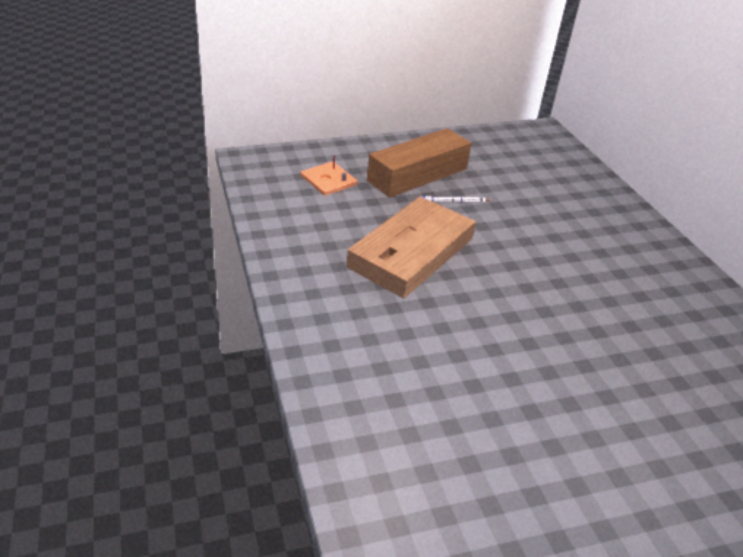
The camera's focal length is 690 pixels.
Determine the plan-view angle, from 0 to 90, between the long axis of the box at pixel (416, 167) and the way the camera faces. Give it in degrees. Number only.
48
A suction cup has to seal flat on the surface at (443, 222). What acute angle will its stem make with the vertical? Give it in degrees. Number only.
0
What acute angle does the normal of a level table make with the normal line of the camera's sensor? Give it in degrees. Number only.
50
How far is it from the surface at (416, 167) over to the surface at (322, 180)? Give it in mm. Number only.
183
